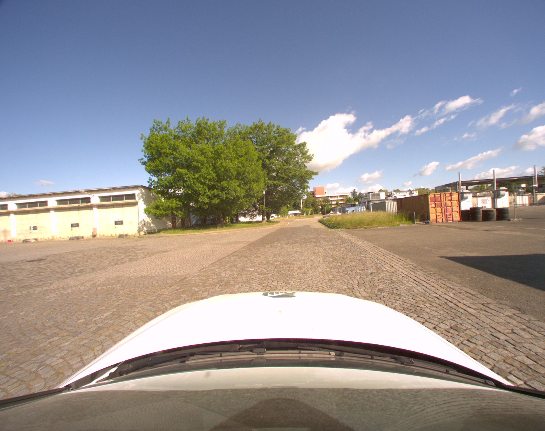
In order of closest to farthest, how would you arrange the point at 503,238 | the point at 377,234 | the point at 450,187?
the point at 503,238, the point at 377,234, the point at 450,187

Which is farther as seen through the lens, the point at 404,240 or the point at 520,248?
the point at 404,240

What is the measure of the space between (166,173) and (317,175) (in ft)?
71.7

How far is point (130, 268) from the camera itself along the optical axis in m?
6.74

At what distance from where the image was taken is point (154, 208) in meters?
21.4

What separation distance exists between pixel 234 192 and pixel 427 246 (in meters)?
17.7

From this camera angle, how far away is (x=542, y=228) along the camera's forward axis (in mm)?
10103

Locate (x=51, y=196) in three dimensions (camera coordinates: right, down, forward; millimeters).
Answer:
(-27465, -2123, 24950)

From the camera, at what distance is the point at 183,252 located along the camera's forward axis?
9.56 m

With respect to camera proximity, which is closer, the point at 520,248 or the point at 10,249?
the point at 520,248

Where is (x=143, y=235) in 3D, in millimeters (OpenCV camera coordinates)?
(-14927, 2347, 22995)

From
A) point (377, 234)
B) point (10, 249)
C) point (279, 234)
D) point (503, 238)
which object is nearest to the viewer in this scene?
point (503, 238)

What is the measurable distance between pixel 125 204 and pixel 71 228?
26.1ft

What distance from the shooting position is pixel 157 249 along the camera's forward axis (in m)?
11.3

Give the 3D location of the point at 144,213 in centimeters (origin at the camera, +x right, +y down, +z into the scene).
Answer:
(-1377, -7, 2139)

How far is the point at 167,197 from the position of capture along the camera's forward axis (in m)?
25.8

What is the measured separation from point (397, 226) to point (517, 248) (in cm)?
1114

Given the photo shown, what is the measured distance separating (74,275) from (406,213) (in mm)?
22490

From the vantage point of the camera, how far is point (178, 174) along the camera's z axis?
22052 mm

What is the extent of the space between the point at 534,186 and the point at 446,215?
54.5 meters

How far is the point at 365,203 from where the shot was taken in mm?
51975

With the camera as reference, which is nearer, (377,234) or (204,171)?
(377,234)

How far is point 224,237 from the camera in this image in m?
16.4
